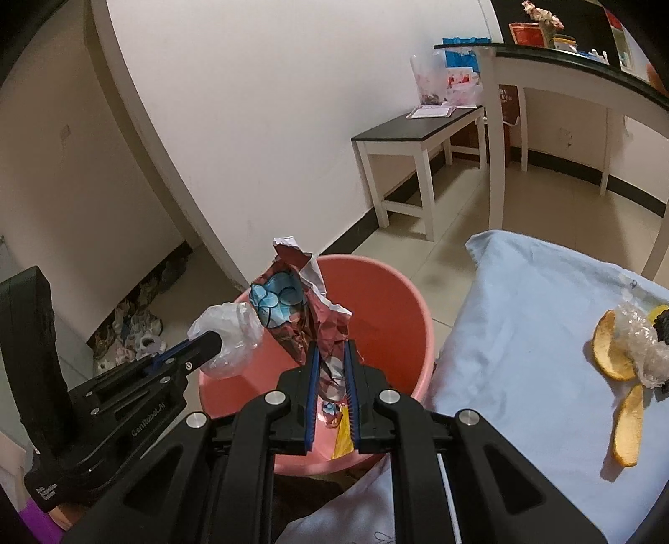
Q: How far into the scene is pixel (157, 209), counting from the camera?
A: 1482 mm
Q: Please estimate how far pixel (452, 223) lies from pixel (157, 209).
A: 1871 mm
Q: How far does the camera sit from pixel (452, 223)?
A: 1073 mm
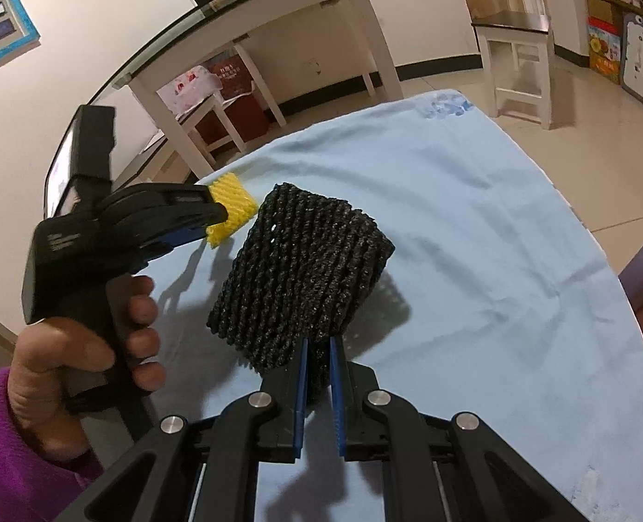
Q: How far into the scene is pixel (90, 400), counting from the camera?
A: 86 mm
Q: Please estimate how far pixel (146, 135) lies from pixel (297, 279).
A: 1634 mm
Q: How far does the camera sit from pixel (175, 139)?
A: 712 mm
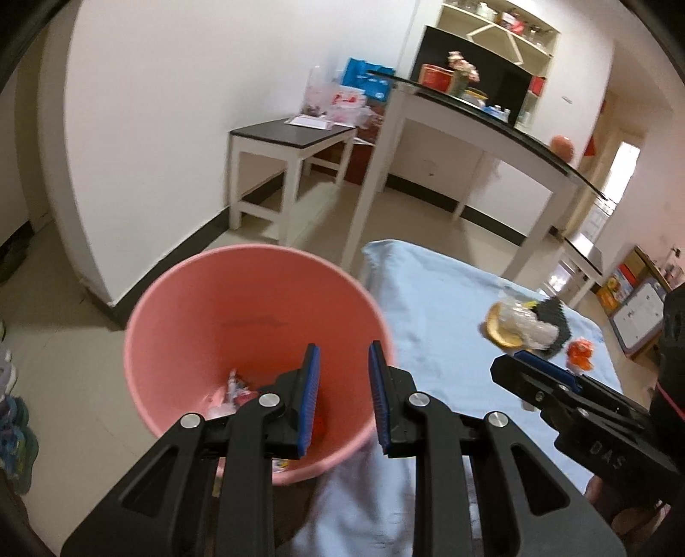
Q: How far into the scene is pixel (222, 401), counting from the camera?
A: 309 mm
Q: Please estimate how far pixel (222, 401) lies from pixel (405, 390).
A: 317 mm
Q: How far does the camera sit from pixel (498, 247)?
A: 1728 mm
